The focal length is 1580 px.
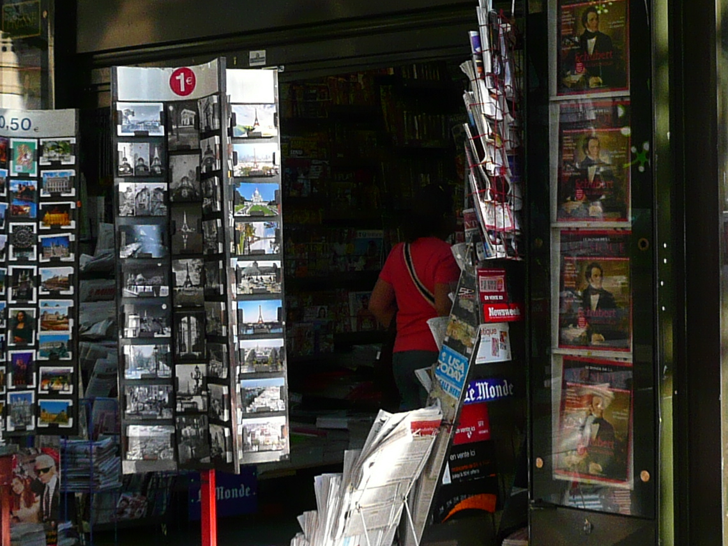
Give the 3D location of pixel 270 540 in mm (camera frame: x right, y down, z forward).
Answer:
(-501, 1442, 8709)

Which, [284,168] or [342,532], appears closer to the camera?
[342,532]

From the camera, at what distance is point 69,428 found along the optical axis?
7221mm

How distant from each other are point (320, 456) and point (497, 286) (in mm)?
2362

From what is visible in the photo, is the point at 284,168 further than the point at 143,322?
Yes

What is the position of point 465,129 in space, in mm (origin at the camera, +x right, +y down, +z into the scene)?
(429, -605, 6649)

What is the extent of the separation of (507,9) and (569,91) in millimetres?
666

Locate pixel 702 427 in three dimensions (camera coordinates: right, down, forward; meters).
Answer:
(1.30, 0.59, 6.04)

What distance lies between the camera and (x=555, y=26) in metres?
6.25

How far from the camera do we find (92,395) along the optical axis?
7842 millimetres

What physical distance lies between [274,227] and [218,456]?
35.7 inches

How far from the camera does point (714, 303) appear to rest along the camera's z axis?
6006mm

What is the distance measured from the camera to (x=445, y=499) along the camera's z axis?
6.86 metres

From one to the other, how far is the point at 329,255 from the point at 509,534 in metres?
3.13

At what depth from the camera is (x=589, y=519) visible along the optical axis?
626 centimetres

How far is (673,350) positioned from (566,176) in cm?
81

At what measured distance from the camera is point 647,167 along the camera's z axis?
236 inches

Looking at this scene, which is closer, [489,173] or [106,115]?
[489,173]

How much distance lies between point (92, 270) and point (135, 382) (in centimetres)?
223

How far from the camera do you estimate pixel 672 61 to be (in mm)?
6038

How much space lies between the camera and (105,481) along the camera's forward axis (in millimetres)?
8229
